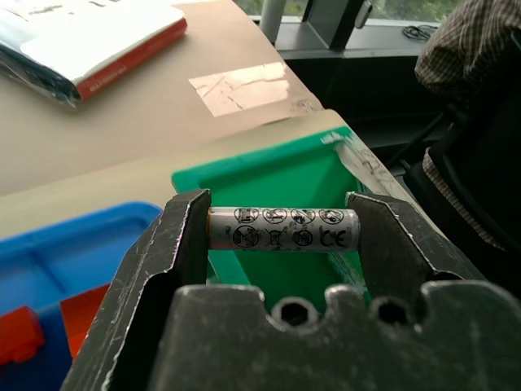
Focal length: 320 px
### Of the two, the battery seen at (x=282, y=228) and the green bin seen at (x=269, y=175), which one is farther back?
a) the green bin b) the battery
a) the green bin

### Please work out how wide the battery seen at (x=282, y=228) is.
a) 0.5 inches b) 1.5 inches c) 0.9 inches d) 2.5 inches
a) 0.5 inches

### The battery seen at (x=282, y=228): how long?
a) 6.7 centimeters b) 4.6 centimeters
b) 4.6 centimeters

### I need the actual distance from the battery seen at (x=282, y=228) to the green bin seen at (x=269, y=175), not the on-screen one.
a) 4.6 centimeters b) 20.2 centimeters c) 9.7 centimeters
c) 9.7 centimeters

